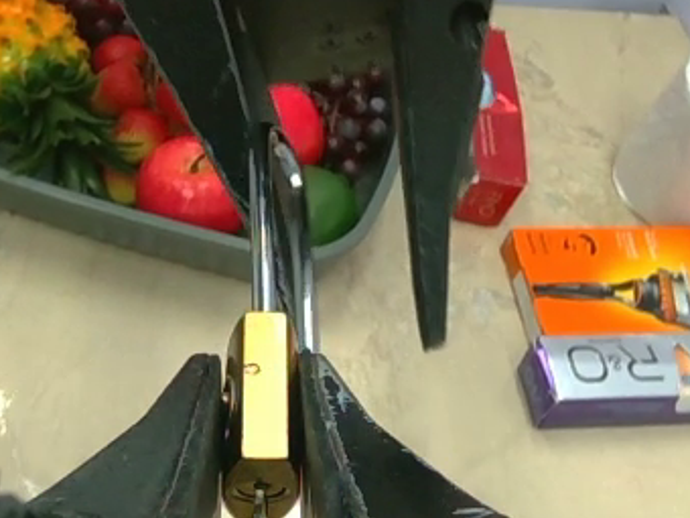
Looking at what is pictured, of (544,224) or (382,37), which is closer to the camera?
(382,37)

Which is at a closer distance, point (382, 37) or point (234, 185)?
point (234, 185)

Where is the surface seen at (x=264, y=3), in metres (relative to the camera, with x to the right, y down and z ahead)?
(-0.019, -0.060, 0.186)

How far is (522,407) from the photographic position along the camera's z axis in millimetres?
540

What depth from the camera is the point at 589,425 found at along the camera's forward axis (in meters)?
0.54

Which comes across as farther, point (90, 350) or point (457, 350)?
point (457, 350)

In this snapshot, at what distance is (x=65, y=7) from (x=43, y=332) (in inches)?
10.18

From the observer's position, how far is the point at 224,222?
0.52 meters

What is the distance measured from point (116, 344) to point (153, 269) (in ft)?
0.21

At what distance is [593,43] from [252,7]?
26.53 inches

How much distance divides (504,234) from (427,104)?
470 millimetres

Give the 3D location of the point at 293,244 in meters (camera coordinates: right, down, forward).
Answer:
(-0.011, -0.003, 0.170)

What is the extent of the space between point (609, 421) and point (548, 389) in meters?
0.06

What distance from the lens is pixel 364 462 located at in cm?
9.2

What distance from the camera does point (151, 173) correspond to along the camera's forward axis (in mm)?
519

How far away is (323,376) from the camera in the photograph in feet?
0.42

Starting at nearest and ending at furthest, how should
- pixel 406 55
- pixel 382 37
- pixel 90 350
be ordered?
pixel 406 55, pixel 382 37, pixel 90 350

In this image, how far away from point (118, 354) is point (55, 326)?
0.05 meters

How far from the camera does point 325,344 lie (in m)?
0.54

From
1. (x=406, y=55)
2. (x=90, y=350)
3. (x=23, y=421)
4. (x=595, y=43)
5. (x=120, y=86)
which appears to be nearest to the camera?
(x=406, y=55)

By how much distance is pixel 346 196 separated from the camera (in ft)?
1.79

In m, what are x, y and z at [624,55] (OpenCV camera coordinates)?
(0.263, -0.193, 0.788)

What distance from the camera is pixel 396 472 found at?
8.9cm
